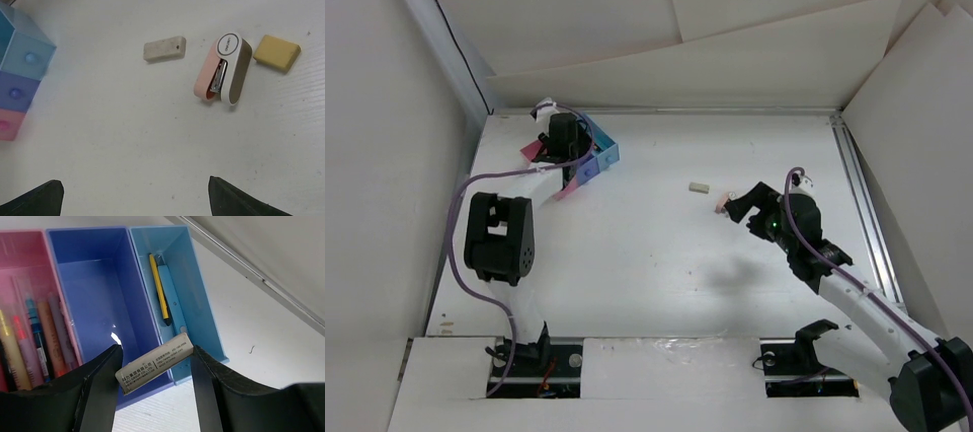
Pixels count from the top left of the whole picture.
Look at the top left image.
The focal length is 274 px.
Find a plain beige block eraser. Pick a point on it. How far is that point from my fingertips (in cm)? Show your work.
Where the fingertips would meet: at (135, 184), depth ~ 14.9 cm
Plain beige block eraser: at (164, 49), depth ~ 31.4 cm
Ahead = object depth - fingertip depth = 31.4 - 14.9 = 16.5 cm
Right of the fingertips ~ 2.8 cm
Down from the fingertips ~ -13.5 cm
Distance = sqrt(ahead**2 + right**2 + down**2) = sqrt(16.5**2 + 2.8**2 + (-13.5)**2) = 21.5 cm
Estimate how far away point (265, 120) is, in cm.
24.8
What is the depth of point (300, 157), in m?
0.23
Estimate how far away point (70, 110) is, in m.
0.44
